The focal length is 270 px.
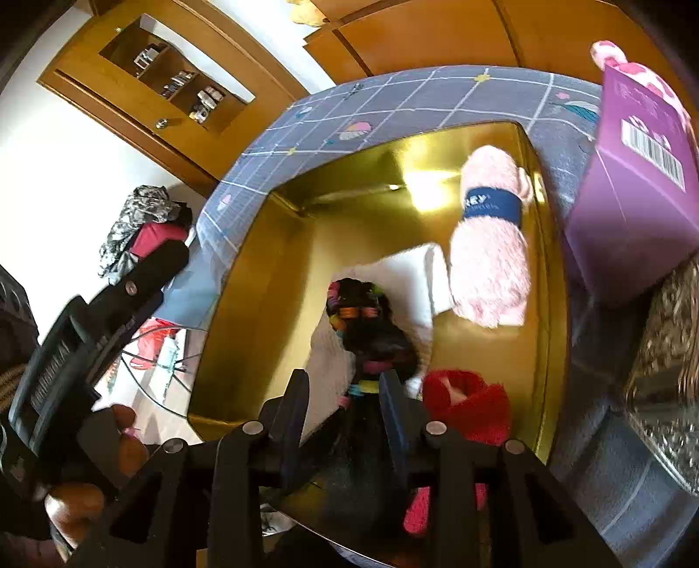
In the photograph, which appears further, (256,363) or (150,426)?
(150,426)

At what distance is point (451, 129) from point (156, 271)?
0.699 feet

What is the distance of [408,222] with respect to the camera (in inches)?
8.38

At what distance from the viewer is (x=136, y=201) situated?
3.248 feet

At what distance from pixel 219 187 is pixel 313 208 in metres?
0.544

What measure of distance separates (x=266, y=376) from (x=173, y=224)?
4.253ft

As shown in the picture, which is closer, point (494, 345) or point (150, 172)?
point (494, 345)

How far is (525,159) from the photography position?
0.134 meters

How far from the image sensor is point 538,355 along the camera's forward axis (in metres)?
0.118

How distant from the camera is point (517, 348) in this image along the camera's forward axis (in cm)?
12.8

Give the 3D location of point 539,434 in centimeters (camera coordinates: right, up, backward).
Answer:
(10.1, -6.7, -9.9)

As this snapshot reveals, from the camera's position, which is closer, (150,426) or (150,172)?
(150,172)

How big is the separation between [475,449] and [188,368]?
1674mm

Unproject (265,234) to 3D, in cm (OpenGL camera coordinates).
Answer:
(-8.9, 8.0, -29.1)

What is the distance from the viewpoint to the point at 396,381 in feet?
0.340

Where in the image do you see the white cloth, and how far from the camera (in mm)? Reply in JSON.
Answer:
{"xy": [406, 271], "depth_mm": 159}

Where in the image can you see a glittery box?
(664,349)

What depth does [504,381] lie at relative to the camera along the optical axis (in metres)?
0.127

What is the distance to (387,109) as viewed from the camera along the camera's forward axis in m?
0.323
